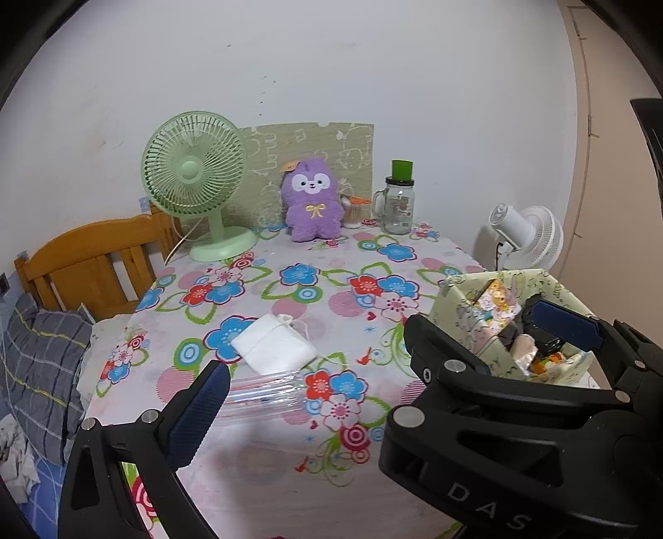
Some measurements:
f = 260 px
[request] How broad is the purple plush toy, in centimetres? Roughly is fine.
[reply] 13 cm
[request] i need the depth for the purple plush toy
[centimetres] Roughly is fine.
[reply] 56 cm
[request] Between the green desk fan @ [192, 169] and the small white fan @ [533, 231], which is at greater depth?
[reply] the small white fan
